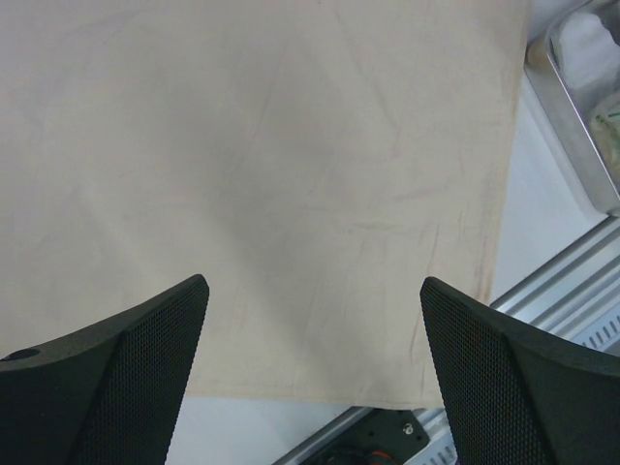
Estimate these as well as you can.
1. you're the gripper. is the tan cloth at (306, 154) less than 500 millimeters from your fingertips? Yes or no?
yes
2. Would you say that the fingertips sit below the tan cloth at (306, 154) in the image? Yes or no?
yes
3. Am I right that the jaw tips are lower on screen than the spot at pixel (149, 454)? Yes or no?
no
